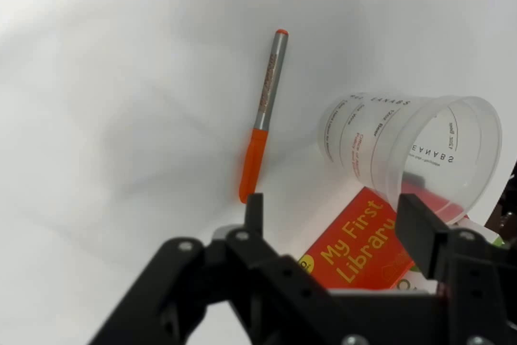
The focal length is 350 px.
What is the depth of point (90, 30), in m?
0.217
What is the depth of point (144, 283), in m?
0.097
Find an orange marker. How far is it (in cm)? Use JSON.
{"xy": [280, 39], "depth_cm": 26.6}
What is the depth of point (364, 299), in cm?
9.4
